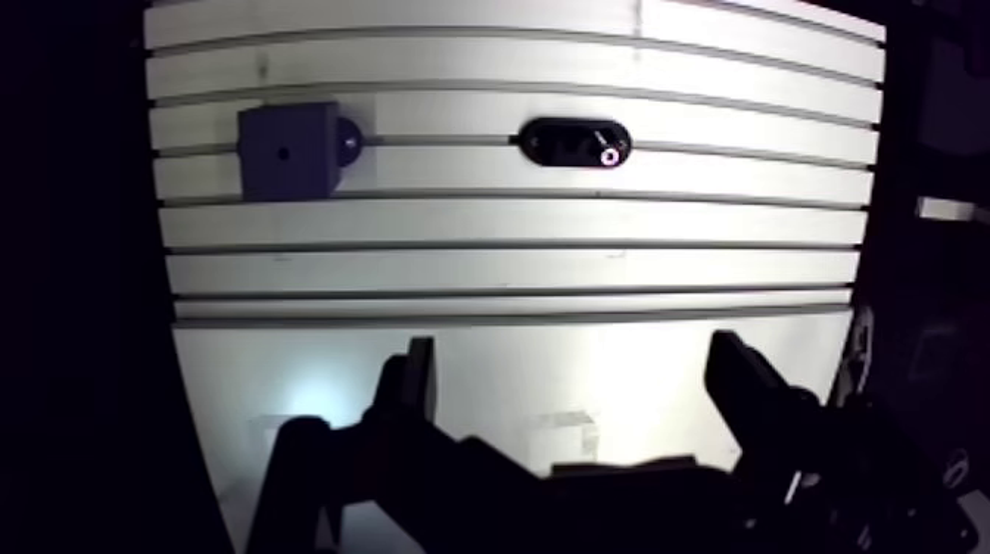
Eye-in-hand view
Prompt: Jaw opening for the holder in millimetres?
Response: Something like 45 millimetres.

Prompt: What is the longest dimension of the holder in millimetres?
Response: It measures roughly 114 millimetres.

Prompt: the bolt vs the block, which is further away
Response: That's the bolt.

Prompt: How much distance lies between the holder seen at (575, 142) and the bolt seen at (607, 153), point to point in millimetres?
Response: I get 32 millimetres.

